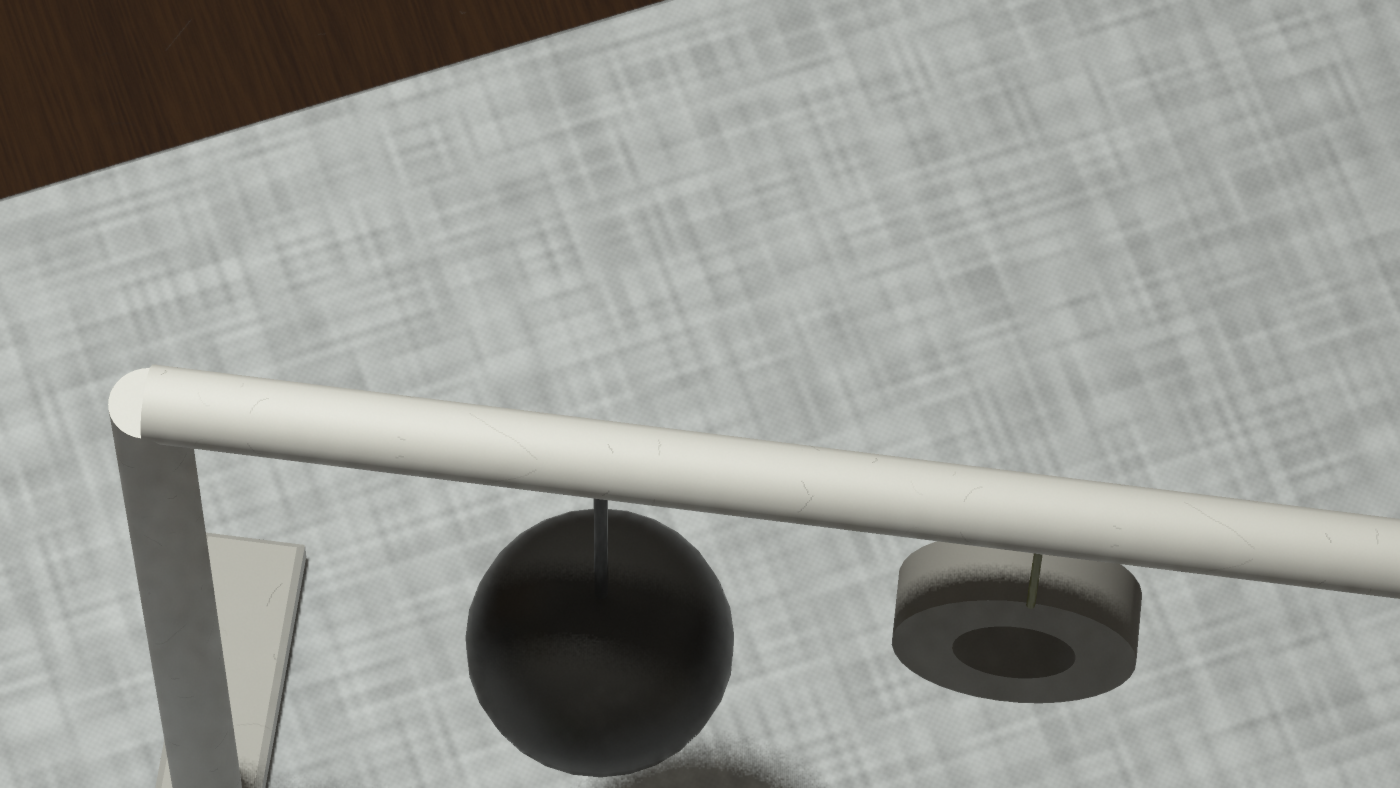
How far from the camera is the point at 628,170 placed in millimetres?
1833

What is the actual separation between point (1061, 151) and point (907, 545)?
14.0cm

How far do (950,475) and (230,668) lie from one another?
1.069 ft

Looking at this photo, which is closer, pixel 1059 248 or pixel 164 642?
pixel 164 642

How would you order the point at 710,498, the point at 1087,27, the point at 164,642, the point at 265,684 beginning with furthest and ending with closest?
the point at 1087,27
the point at 265,684
the point at 164,642
the point at 710,498

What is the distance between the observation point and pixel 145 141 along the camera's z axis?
2.747m

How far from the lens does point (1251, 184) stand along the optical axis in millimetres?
1834

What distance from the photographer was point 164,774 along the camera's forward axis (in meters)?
1.731

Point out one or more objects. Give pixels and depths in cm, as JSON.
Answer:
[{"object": "ball", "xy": [595, 652], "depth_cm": 157.1}]

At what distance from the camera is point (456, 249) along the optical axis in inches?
71.67

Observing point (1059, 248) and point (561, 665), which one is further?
point (1059, 248)

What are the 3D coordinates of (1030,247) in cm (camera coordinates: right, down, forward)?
(9.9, -4.4, 182.3)

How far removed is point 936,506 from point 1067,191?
14.07 inches

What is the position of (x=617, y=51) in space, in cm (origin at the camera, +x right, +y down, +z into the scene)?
(-2.5, -10.4, 185.1)

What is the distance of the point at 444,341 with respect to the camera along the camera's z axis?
180.7 centimetres

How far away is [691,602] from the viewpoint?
1583 millimetres

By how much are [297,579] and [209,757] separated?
3.55 inches

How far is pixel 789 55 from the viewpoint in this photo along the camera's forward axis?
1852 millimetres
